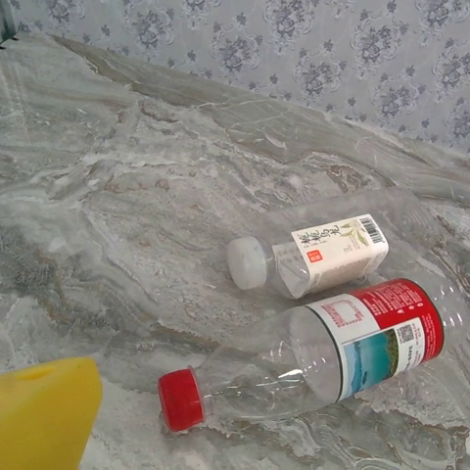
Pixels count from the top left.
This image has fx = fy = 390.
width of the red cap: 21 millimeters
the red cap real-world length: 31 millimeters
depth of the red cap: 208 millimeters
